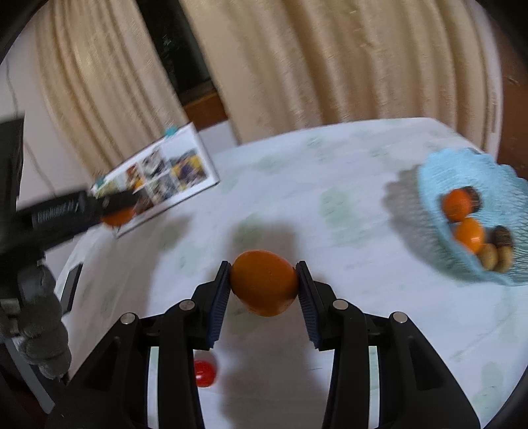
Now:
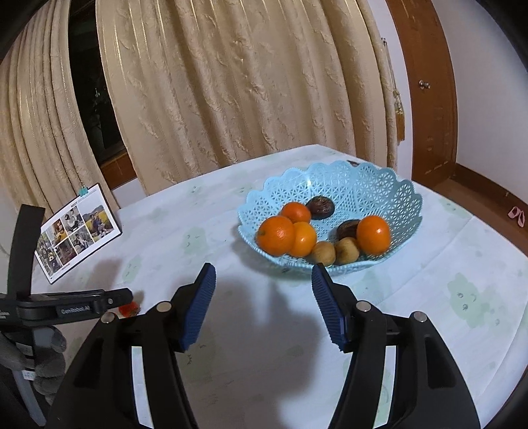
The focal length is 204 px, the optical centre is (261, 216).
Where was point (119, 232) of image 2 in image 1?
[216, 180]
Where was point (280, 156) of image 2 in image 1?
[402, 123]
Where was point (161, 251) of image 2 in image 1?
[291, 214]
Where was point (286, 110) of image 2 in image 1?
[395, 73]
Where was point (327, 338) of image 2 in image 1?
[479, 343]
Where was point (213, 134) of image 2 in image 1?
[319, 84]
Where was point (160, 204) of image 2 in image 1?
[269, 152]
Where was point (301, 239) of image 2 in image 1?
[475, 237]
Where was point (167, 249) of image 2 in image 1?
[299, 213]
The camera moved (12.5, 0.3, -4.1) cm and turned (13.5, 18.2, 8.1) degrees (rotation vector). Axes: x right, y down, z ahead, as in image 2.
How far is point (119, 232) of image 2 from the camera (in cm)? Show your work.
Same point in image 1: (216, 180)
Lens distortion: too large to triangulate
Estimated depth ≈ 40.7 cm
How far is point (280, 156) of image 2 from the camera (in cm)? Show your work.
Same point in image 1: (402, 123)
Lens distortion: too large to triangulate
Estimated depth ≈ 53.9 cm
